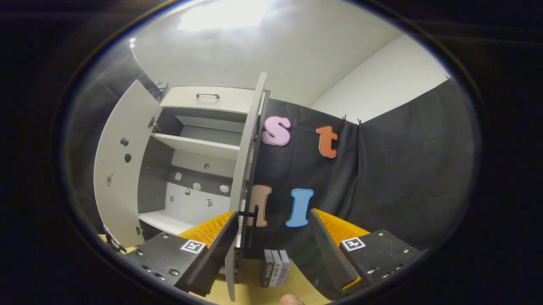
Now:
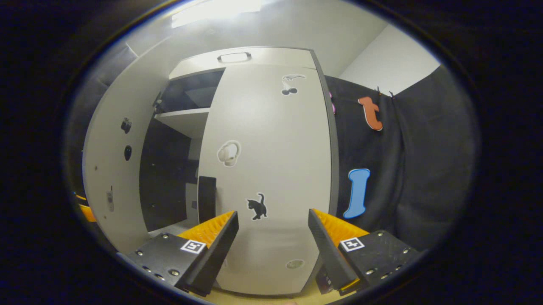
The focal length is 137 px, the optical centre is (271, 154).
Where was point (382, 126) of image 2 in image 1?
[335, 154]
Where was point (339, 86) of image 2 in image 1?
[302, 115]
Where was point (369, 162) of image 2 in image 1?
[315, 184]
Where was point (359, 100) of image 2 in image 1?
[317, 129]
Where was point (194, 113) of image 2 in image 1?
[177, 140]
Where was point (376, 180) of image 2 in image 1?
[319, 201]
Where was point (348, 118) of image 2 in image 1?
[301, 146]
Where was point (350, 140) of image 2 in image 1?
[298, 165]
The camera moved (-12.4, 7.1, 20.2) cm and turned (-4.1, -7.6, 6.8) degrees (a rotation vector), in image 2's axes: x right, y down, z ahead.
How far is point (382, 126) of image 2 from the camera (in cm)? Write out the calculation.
In image 1: (335, 154)
Lens distortion: too large to triangulate
Depth by eye ~ 63.8 cm
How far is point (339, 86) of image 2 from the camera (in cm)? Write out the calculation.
In image 1: (302, 115)
Lens distortion: too large to triangulate
Depth by eye ~ 69.2 cm
